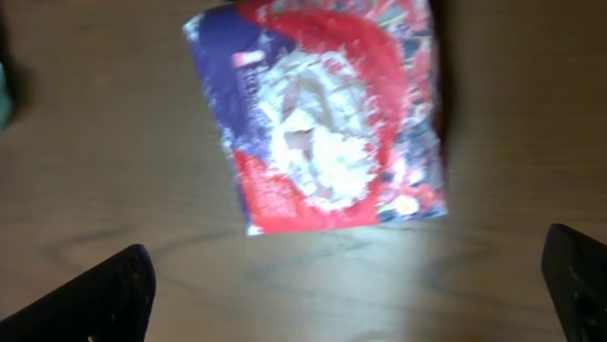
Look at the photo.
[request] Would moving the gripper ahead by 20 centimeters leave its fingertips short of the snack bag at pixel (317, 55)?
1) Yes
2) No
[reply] 2
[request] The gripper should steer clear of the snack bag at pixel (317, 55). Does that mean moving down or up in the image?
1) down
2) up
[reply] 1
